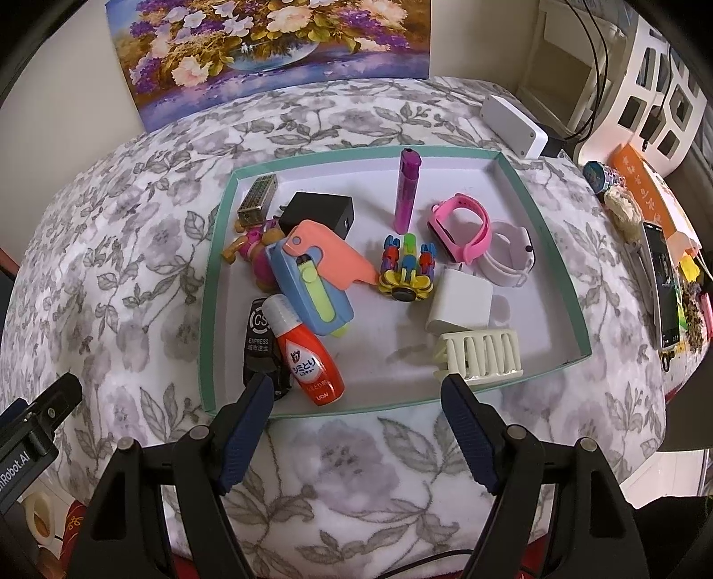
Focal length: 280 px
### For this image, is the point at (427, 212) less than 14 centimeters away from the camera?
no

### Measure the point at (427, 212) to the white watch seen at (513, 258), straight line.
Straight line: 8.8 centimeters.

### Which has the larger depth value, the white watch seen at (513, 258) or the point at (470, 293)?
The white watch seen at (513, 258) lies farther out.

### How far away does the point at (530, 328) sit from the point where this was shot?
Maybe 18.9 centimeters.

